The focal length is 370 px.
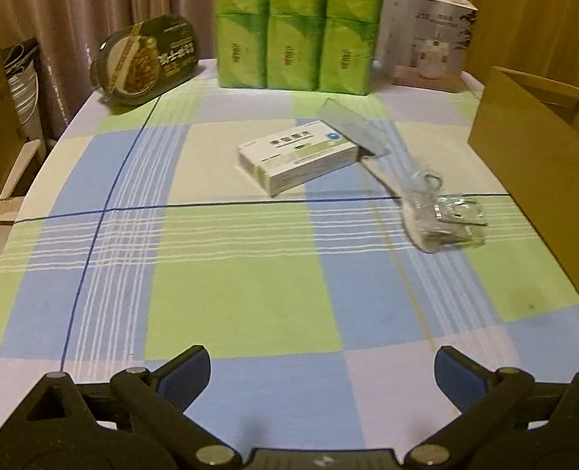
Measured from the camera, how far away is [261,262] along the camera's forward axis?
0.954ft

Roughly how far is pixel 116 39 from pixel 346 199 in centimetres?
39.2

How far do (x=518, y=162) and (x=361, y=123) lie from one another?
0.646ft

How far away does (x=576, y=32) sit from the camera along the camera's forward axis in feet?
2.038

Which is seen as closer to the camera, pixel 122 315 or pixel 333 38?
pixel 122 315

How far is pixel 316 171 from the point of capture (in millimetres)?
371

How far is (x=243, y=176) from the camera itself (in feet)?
1.211

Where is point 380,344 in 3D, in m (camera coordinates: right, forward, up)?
(0.064, 0.241, -0.077)

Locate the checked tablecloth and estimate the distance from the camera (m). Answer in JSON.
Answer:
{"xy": [242, 292], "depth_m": 0.267}

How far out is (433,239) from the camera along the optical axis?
1.039 feet

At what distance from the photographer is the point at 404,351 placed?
238mm

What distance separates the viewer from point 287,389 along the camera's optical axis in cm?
21.4

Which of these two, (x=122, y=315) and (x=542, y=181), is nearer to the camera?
(x=122, y=315)

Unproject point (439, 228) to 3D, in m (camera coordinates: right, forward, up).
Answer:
(0.133, 0.304, 0.007)

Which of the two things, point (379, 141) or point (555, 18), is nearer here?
point (379, 141)

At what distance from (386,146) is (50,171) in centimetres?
41.7

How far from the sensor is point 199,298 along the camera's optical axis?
0.261m

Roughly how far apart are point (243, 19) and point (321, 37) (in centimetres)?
11.8

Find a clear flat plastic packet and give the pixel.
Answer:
(355, 128)
